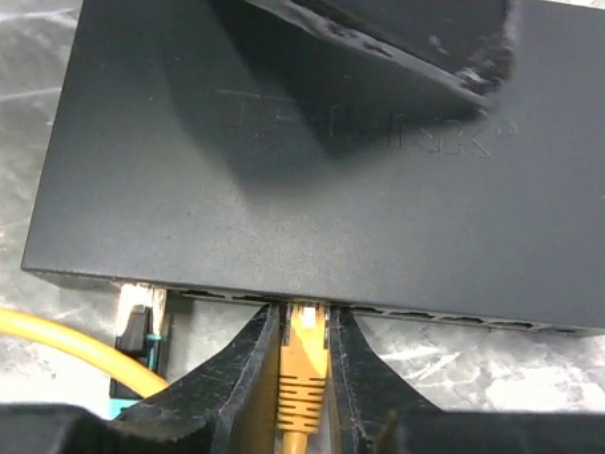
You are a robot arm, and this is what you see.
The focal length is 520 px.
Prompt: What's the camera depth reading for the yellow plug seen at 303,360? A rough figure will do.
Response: 5 in

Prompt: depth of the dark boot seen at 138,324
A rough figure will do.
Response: 5 in

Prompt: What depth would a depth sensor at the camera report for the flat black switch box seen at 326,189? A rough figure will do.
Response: 5 in

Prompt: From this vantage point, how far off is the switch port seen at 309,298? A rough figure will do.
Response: 5 in

